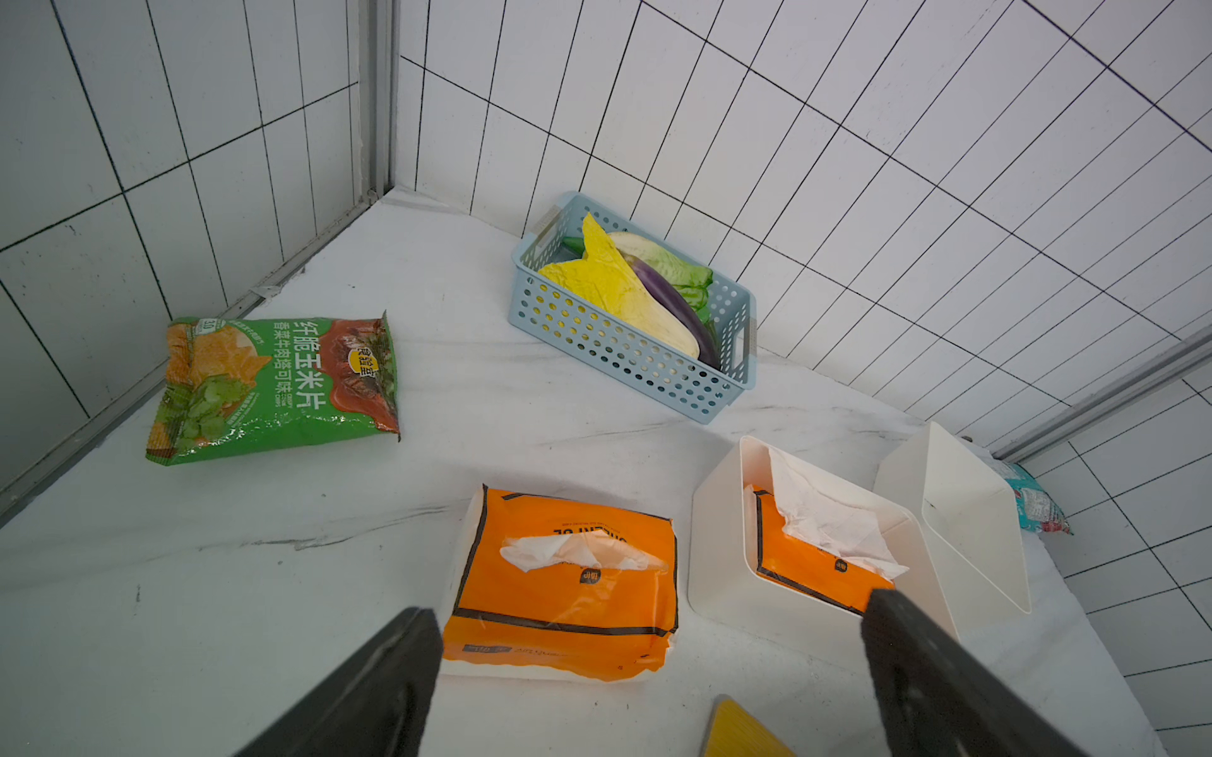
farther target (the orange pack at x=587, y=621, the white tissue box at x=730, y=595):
The white tissue box.
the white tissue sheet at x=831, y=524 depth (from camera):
38.0 cm.
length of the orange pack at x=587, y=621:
14.2 cm.
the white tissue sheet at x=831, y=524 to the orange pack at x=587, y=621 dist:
23.9 cm.
